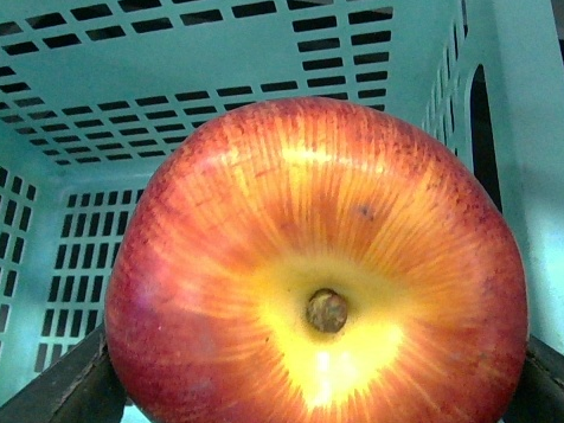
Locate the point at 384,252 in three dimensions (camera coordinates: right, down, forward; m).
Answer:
(0.015, 0.006, 0.071)

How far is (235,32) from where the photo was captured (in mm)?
267

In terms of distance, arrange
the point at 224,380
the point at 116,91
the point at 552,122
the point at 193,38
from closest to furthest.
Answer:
the point at 224,380
the point at 552,122
the point at 193,38
the point at 116,91

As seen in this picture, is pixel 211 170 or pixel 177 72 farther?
pixel 177 72

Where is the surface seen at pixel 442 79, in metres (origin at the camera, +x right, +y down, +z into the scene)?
(0.080, -0.066, 0.239)

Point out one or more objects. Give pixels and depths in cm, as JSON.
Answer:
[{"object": "basket", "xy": [556, 231], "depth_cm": 12.3}, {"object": "apple", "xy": [325, 301], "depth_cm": 7.4}]

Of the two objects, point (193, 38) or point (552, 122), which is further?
point (193, 38)

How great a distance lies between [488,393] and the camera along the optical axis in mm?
74

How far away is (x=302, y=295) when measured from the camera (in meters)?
0.074

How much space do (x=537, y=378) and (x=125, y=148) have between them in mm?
350

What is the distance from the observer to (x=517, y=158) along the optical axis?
0.134 metres

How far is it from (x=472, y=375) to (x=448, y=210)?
26 millimetres

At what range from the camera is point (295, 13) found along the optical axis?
0.253 meters

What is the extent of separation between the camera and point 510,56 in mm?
149

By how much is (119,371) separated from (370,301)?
4.3 centimetres

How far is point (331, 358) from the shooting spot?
74 mm

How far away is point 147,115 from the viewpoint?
0.339 m
